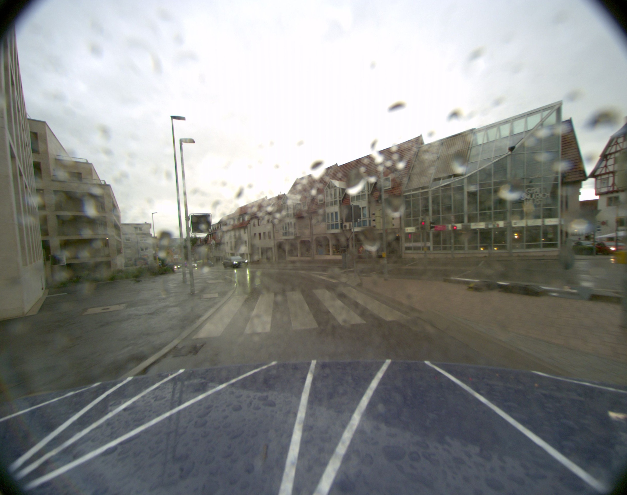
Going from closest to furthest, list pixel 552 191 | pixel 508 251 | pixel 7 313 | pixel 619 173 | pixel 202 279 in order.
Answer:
pixel 619 173
pixel 7 313
pixel 202 279
pixel 508 251
pixel 552 191

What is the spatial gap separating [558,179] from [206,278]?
27.6 m

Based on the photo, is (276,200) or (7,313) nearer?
(7,313)

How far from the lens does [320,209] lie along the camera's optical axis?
29.5 metres

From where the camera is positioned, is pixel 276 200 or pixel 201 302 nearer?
pixel 201 302

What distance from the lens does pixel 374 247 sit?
24220 millimetres

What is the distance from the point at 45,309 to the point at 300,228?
27248 mm

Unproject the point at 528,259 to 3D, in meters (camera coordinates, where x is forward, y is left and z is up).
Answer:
(17.03, -16.53, -0.73)

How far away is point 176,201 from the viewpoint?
43.8ft

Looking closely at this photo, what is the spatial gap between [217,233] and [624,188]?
2699 inches

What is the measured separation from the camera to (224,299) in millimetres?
8141

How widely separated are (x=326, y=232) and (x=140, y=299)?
74.3 ft

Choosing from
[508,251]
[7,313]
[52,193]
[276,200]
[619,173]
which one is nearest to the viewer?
[619,173]

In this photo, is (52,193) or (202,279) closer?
(202,279)

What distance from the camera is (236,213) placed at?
59.2 meters

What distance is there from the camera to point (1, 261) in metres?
5.73

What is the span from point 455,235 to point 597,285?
12400 mm

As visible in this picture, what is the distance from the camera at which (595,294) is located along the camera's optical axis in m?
5.61

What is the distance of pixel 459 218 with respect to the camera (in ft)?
61.0

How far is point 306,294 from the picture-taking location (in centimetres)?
801

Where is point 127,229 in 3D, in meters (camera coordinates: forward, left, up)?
(59.75, 50.71, 5.61)

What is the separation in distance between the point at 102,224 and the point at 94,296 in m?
30.4

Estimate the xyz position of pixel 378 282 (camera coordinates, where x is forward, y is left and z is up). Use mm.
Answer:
(9777, -2848, -1438)
